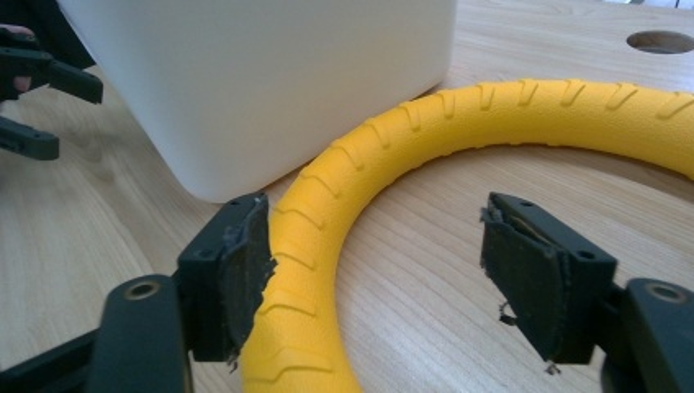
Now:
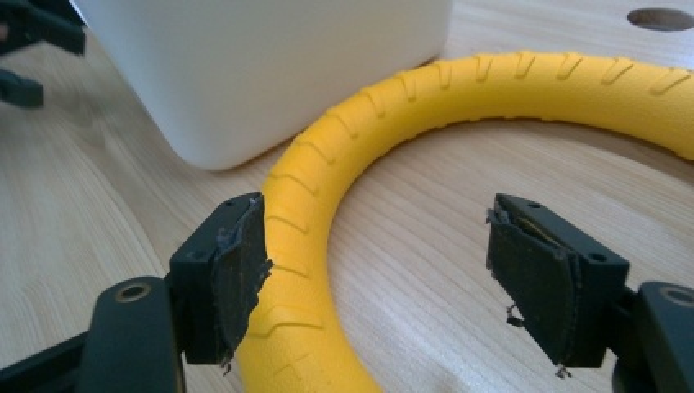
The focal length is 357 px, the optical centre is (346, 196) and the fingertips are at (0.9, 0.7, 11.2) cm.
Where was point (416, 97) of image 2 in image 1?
[420, 127]
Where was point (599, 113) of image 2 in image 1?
[607, 138]
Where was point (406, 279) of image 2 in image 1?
[417, 313]
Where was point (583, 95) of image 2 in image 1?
[588, 121]
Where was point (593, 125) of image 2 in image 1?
[601, 149]
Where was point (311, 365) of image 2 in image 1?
out of view
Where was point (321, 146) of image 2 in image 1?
[326, 179]
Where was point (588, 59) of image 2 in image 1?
[591, 85]
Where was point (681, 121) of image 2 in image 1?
[691, 145]
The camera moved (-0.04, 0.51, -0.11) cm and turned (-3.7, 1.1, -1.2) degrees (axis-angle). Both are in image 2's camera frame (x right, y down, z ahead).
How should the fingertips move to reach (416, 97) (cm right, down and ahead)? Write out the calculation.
In image 1: (420, 127)
Lens distortion: small
Without the rotation = (420, 127) rotated by (3.7, -1.1, 1.2) degrees = (416, 105)
Parallax in y = 105 - 97 = 8 px, too small to triangulate
Depth ~ 21.5 cm
Right of the camera = (x - centre x) * depth / focal length = (416 - 346) * 21.5 / 357 = 4.2 cm
Down from the camera = (y - centre y) * depth / focal length = (97 - 196) * 21.5 / 357 = -6.0 cm
Offset = (right, down, depth) - fingertips = (4.2, -6.0, 21.5) - (0.9, 0.7, 11.2) = (3.3, -6.7, 10.3) cm
Would closing now pinch that exact spot? no
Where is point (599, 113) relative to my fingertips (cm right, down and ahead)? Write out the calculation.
In image 1: (607, 138)
Lens distortion: small
Without the rotation = (607, 138) rotated by (3.7, -1.1, 1.2) degrees = (601, 120)
Parallax in y = 120 - 113 = 7 px, too small to triangulate
Depth ~ 21.0 cm
Right of the camera ~ 15.1 cm
Down from the camera ~ -4.9 cm
Offset = (right, down, depth) - fingertips = (15.1, -4.9, 21.0) - (0.9, 0.7, 11.2) = (14.2, -5.6, 9.8) cm
Would closing now pinch that exact spot? no
